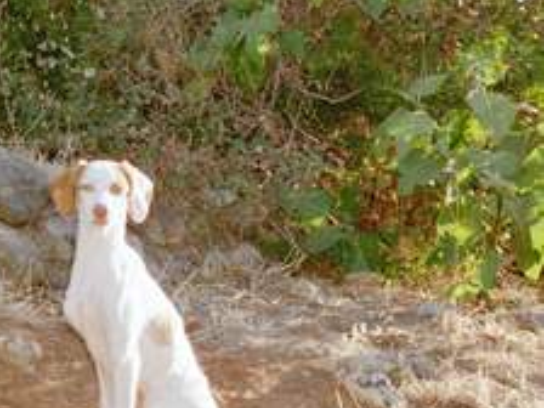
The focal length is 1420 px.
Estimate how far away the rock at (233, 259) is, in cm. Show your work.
Endpoints: (203, 260), (264, 260)
Real size ≈ 24.9 cm
Apparent size = 264 - 203 = 61 px
Distance = focal length * real size / apparent size = 1420 * 24.9 / 61 = 579.6 cm
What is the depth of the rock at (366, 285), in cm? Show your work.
Endpoints: (345, 283), (383, 284)
Real size ≈ 15.6 cm
Apparent size = sqrt((383 - 345)^2 + (284 - 283)^2) = 38 px
Distance = focal length * real size / apparent size = 1420 * 15.6 / 38 = 582.9 cm
